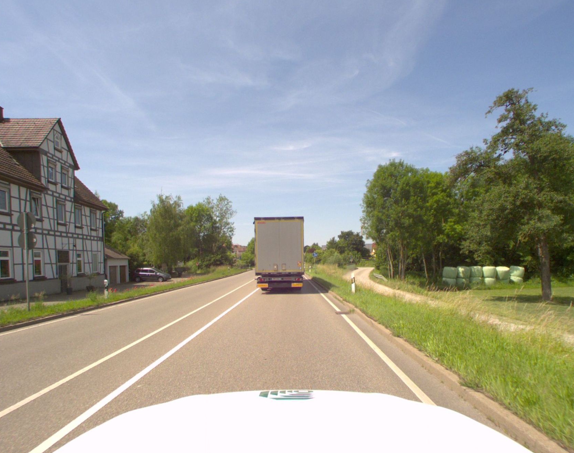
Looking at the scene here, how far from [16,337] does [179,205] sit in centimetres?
5018

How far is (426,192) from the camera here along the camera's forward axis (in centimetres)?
3528

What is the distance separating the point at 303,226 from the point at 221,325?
30.5ft

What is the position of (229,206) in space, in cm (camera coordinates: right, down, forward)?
(-1311, -431, 7529)

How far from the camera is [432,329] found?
19.0 ft

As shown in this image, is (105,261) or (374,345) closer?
(374,345)

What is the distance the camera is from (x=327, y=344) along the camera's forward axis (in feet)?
20.3

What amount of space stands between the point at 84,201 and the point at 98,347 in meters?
29.6

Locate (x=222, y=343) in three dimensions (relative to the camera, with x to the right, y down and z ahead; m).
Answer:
(-1.33, 2.35, 6.54)

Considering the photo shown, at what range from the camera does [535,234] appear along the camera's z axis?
71.1 ft

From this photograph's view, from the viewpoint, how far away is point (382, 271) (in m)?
46.3

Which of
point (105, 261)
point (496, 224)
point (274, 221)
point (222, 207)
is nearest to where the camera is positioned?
point (274, 221)

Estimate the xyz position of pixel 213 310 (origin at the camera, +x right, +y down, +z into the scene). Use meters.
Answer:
(-2.56, 2.88, 11.20)

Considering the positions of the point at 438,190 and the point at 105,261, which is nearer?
the point at 105,261

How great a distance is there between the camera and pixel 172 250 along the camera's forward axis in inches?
1984

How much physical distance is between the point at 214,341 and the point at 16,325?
585cm

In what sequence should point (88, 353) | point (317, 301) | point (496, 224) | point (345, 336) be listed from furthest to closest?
point (496, 224) > point (317, 301) > point (345, 336) > point (88, 353)

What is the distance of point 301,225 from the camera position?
54.0 ft

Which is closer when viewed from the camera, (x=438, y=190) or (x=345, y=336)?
(x=345, y=336)

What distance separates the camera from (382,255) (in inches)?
2095

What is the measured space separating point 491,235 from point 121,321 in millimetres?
24161

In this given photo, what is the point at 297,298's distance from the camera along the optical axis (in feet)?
48.5

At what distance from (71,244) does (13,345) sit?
80.4ft
